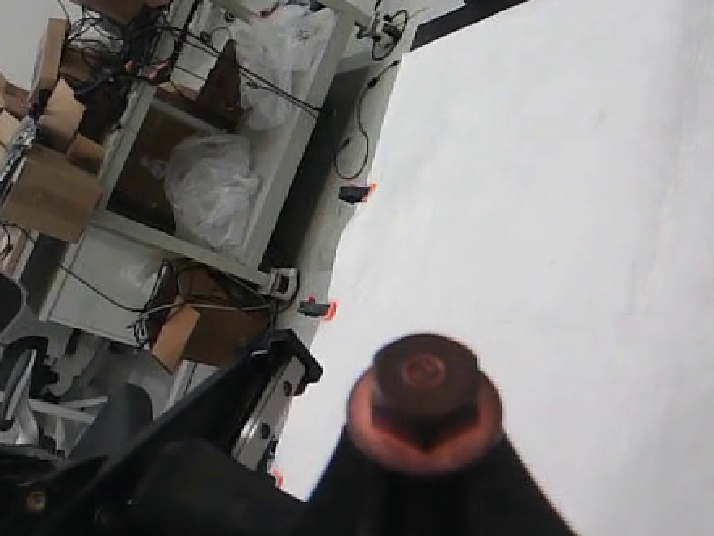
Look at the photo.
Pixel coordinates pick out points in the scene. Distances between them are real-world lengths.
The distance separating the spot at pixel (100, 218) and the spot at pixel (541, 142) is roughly 180 centimetres.
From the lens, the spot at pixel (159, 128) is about 259 centimetres away.
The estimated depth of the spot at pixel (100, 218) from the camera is 218 centimetres.
